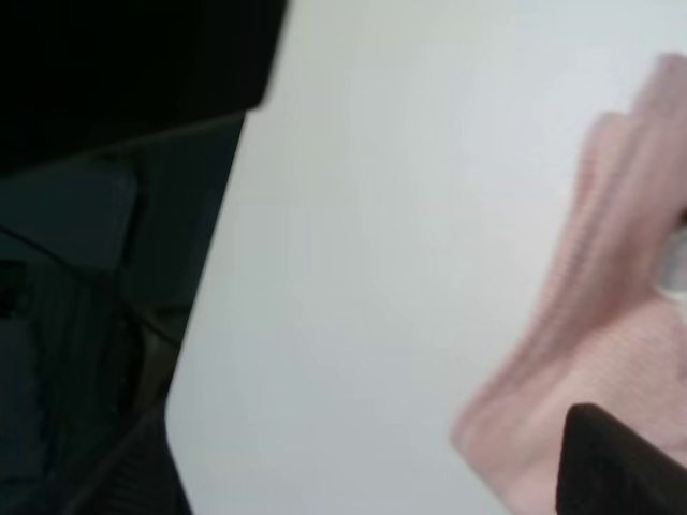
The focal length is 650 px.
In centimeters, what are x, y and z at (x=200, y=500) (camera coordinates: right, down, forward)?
(-10.1, 16.8, 45.8)

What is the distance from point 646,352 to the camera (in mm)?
177

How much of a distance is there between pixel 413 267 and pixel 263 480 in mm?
179

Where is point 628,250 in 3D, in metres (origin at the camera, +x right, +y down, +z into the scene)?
(0.078, -0.002, 0.182)

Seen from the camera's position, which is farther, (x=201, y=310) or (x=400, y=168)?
(x=201, y=310)

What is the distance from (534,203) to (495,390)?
0.210 ft

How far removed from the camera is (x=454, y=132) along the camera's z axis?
248 mm

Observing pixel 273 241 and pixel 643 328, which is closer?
pixel 643 328

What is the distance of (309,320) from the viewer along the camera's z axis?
1.113 ft

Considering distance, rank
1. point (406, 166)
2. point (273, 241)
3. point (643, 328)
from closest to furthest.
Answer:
point (643, 328), point (406, 166), point (273, 241)

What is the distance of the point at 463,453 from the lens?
0.233 metres

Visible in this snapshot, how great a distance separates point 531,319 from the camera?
0.209m

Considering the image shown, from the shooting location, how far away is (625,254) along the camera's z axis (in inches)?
7.20

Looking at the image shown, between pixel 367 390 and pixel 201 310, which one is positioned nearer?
pixel 367 390

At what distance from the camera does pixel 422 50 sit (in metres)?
0.271

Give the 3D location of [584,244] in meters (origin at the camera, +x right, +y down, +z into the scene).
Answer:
(0.070, -0.004, 0.193)

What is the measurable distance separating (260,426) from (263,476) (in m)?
0.028

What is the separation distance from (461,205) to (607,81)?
6.9 centimetres

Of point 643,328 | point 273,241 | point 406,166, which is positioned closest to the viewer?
point 643,328

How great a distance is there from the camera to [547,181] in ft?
0.684

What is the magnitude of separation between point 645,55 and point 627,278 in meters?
0.062

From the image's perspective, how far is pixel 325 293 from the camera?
1.068 ft

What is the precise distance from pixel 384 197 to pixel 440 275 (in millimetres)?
52
